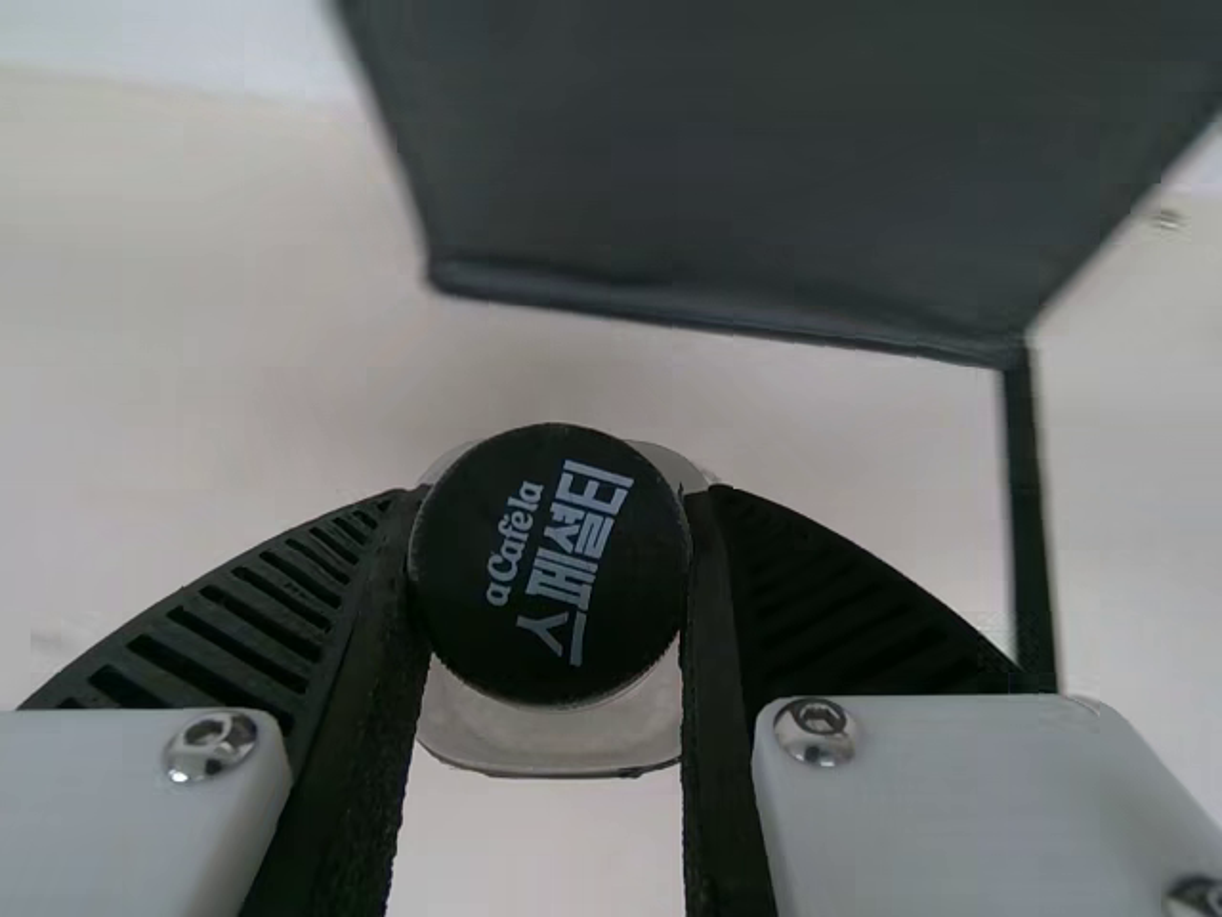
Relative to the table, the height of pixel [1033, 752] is 9.9 inches.
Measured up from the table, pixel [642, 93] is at 5.2 inches.
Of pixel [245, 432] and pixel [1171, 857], pixel [245, 432] is lower.
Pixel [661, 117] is 4.9 inches above the table.
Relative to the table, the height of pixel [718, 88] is 5.4 inches.
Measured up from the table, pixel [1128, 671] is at 0.0 inches.
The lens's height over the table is 12.5 inches.
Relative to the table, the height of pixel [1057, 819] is 10.0 inches.
